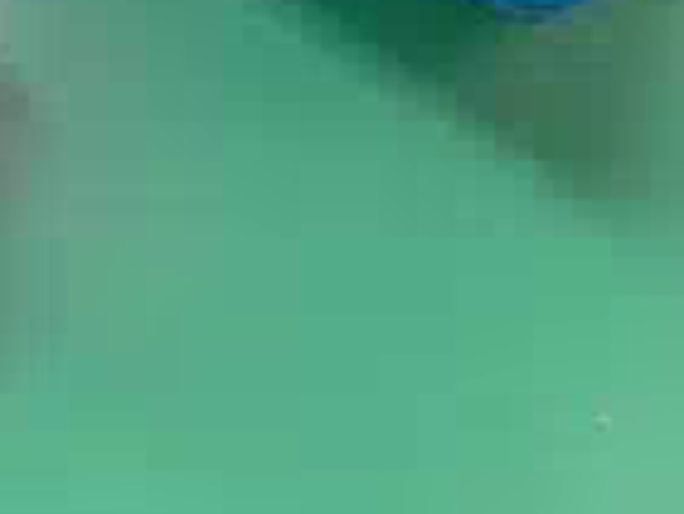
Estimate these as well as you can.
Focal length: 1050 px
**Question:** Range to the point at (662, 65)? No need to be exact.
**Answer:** 30 cm

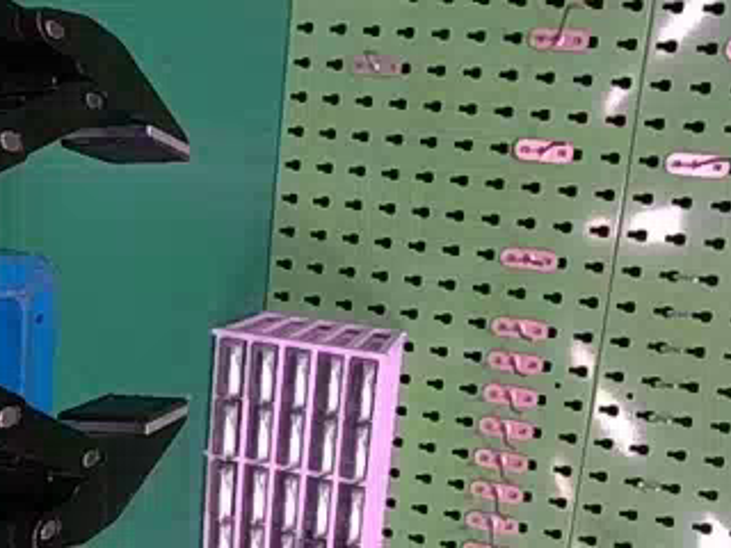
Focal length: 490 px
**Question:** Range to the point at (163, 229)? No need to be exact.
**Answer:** 51 cm

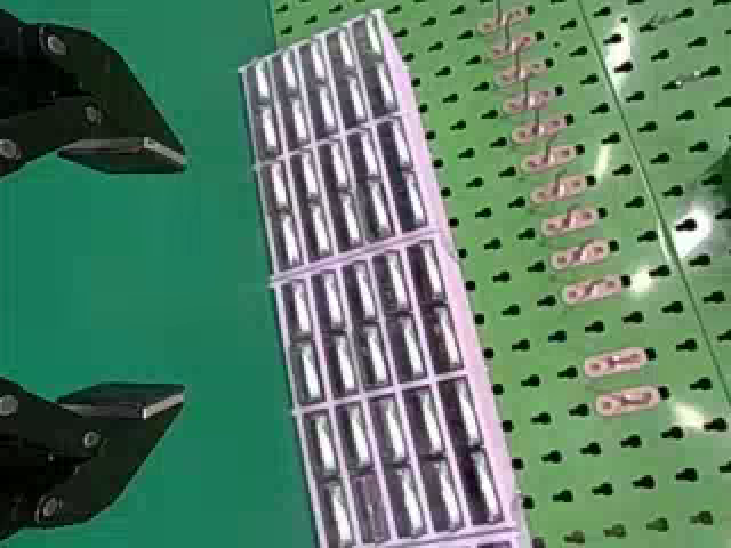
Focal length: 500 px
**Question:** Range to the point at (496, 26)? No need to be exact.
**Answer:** 77 cm

